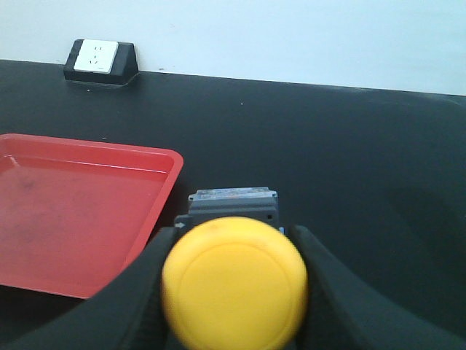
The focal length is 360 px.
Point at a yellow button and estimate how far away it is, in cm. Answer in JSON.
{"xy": [235, 276], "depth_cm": 8.6}
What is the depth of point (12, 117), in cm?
71.1
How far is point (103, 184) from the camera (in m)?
0.543
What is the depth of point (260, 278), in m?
0.086
